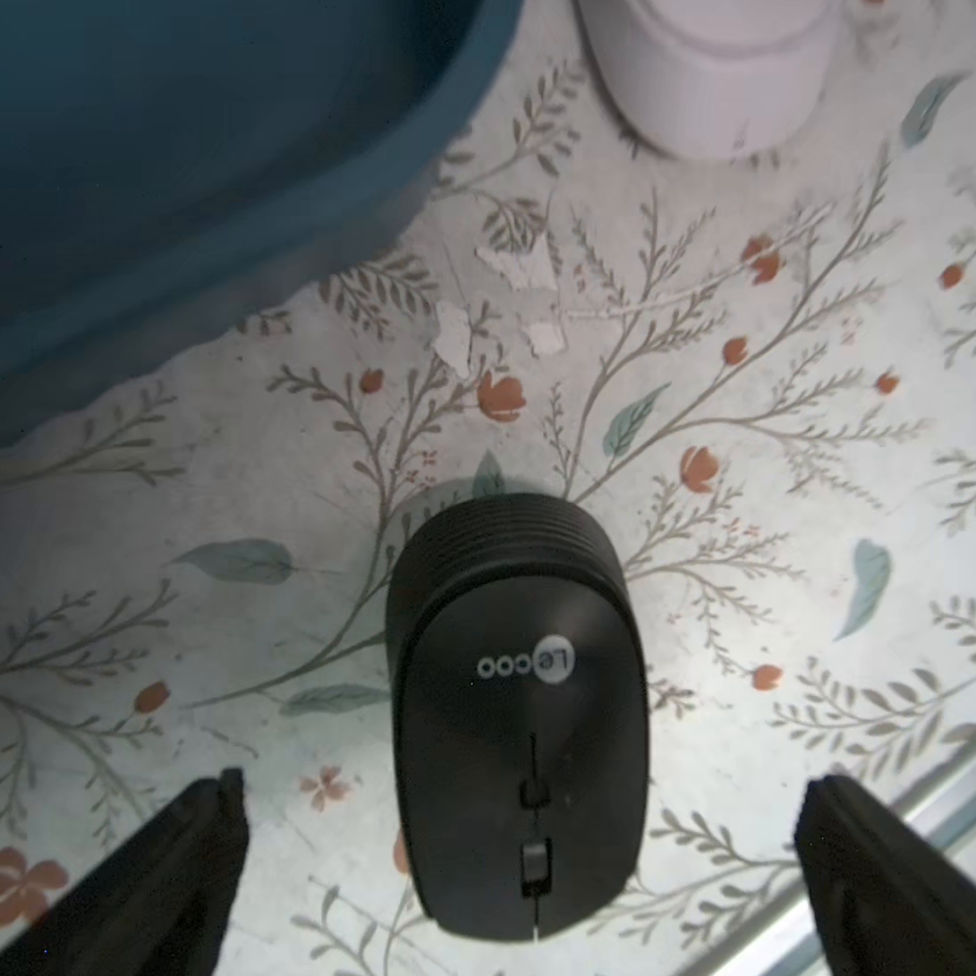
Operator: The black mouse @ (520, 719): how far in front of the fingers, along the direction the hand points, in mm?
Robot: 27
